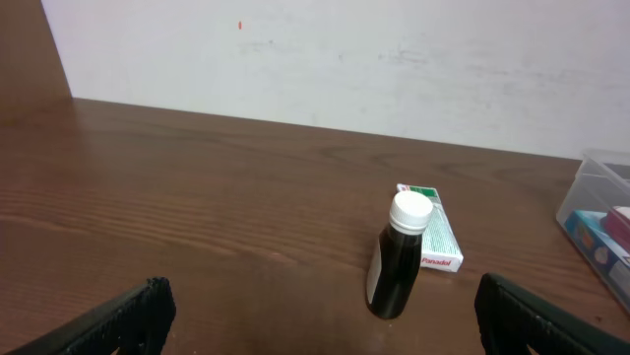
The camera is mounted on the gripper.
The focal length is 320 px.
Input: Which is closest to the gripper fingers — the box at pixel (592,216) or the bottle?
Output: Of the box at pixel (592,216) and the bottle, the one with less distance to the fingertips is the bottle.
